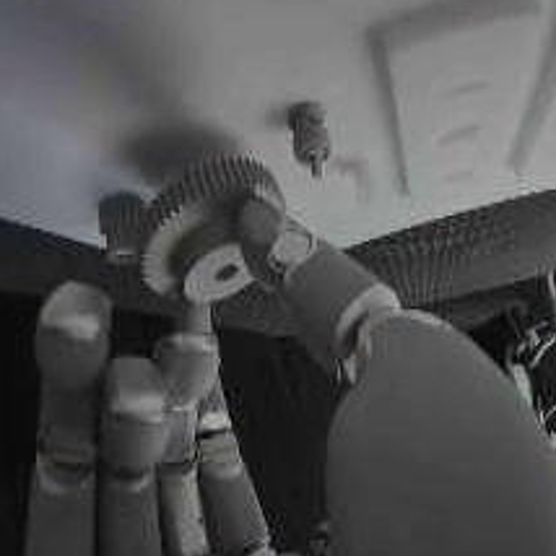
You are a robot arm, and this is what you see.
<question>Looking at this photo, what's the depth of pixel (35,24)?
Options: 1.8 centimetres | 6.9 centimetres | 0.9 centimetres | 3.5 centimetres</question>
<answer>6.9 centimetres</answer>
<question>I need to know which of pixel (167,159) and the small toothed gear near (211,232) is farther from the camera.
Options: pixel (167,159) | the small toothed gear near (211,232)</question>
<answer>pixel (167,159)</answer>
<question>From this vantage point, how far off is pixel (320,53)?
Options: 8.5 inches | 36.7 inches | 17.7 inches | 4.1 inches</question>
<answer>4.1 inches</answer>
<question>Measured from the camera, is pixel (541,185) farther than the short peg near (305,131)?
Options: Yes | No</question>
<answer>Yes</answer>
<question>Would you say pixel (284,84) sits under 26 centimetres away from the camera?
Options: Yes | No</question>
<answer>Yes</answer>
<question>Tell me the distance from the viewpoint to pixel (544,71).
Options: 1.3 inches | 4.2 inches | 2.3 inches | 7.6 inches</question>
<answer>4.2 inches</answer>
